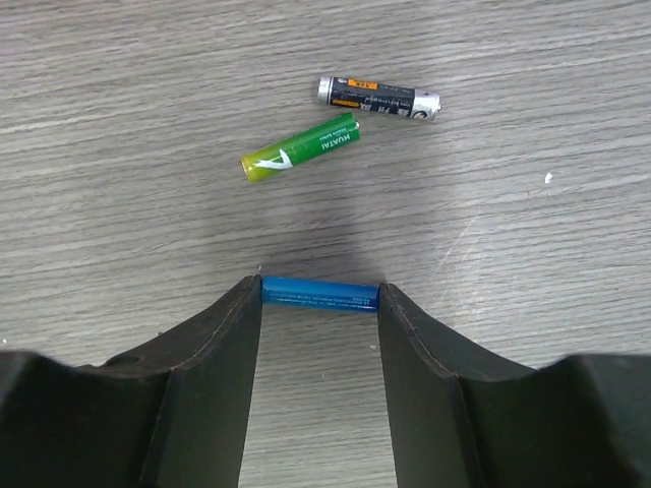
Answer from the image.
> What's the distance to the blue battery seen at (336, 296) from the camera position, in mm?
145 millimetres
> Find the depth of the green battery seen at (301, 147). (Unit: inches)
5.4 inches
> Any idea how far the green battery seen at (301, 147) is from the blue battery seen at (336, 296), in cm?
5.4 centimetres
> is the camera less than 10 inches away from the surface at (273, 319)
yes
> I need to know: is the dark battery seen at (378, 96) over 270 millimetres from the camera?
no
